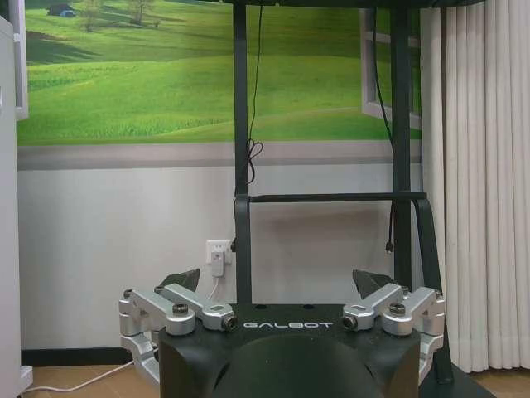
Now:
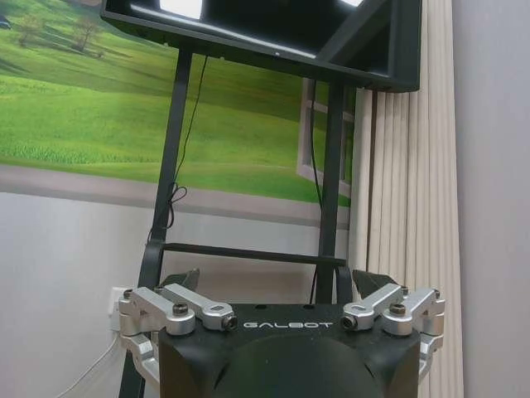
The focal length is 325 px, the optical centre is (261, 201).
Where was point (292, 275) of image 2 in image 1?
[368, 213]
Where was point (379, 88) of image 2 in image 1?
[448, 4]
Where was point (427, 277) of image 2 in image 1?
[512, 200]
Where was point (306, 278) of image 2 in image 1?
[383, 214]
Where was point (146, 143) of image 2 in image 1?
[214, 105]
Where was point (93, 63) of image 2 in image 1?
[152, 34]
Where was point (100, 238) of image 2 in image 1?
[189, 199]
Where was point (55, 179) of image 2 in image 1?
[142, 151]
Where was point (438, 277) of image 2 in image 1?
[524, 199]
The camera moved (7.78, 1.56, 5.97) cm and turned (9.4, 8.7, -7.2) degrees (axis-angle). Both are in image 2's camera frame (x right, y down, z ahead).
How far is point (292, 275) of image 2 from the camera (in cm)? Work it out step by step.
Match in image 1: (368, 213)
Lens distortion: small
Corrected for the turn = (368, 213) rotated by (-9.4, -8.7, 7.2) degrees = (312, 276)
Disparity in x = 312 − 292 = 20 px
Pixels from centre = 312 − 261 = 51 px
Depth = (focal length × move right − pixels from centre × move ahead) / disparity = (325 × 7.78 − 51 × 5.97) / 20 = (2528.5 − 304.47) / 20 = 2224.03 / 20 = 111.2 cm
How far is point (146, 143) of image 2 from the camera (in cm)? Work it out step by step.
Match in image 1: (214, 105)
Lens distortion: small
Corrected for the turn = (214, 105) rotated by (-9.4, -8.7, 7.2) degrees = (174, 151)
Disparity in x = 174 − 146 = 28 px
Pixels from centre = 174 − 261 = -87 px
Depth = (focal length × move right − pixels from centre × move ahead) / disparity = (325 × 7.78 − (-87) × 5.97) / 28 = (2528.5 − (-519.39)) / 28 = 3047.89 / 28 = 108.9 cm
